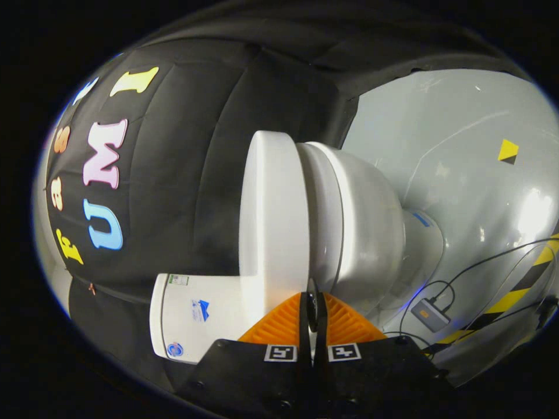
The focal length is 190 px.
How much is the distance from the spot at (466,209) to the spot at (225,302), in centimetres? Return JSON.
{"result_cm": 66.4}
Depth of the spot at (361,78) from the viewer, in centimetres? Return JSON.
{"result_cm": 63.9}
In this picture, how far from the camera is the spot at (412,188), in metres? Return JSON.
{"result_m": 0.434}
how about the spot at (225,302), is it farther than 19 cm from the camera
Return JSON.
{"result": true}
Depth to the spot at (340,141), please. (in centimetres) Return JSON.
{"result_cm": 89.5}
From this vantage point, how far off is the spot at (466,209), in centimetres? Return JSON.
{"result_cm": 26.3}
